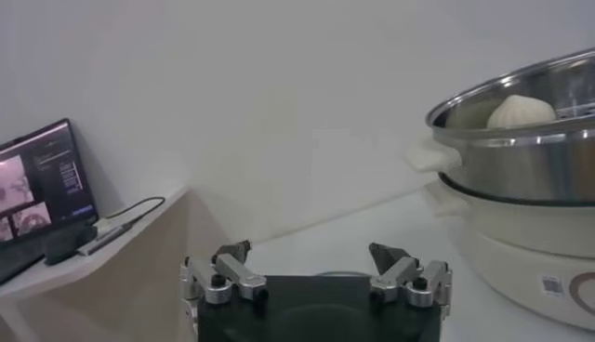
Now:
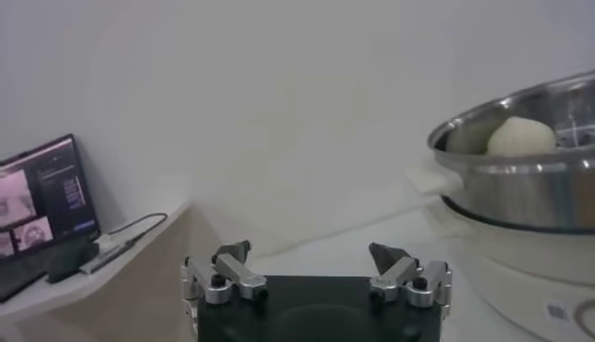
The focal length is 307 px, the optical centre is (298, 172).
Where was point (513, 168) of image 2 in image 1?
[512, 141]
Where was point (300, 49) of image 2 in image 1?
[298, 30]
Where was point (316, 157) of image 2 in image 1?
[314, 141]
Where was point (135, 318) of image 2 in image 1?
[135, 302]
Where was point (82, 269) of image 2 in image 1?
[79, 250]
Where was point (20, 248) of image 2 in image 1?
[19, 233]
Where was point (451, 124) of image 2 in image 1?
[450, 103]
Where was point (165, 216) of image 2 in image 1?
[162, 199]
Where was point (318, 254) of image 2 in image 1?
[316, 237]
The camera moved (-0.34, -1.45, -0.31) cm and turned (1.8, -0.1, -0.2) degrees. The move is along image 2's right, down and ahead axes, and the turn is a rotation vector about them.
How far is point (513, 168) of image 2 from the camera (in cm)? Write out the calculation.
Match in image 1: (512, 141)
Lens distortion: small
Corrected for the turn = (512, 141) rotated by (-1.8, 0.1, 0.2) degrees = (512, 151)
Disparity in y = 151 - 168 = -17 px
Pixels from centre = 151 - 172 = -21 px
Depth = (focal length * move down - pixels from centre * move ahead) / disparity = (307 * (-1.45) - (-21) * (-0.31)) / (-17) = (-445.15 - 6.51) / (-17) = -451.66 / (-17) = 26.6 cm
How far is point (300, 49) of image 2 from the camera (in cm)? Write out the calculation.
Match in image 1: (298, 30)
Lens distortion: small
Corrected for the turn = (298, 30) rotated by (-1.8, 0.1, 0.2) degrees = (299, 42)
Disparity in y = 42 - 49 = -7 px, too small to triangulate
Depth ≈ 63.4 cm
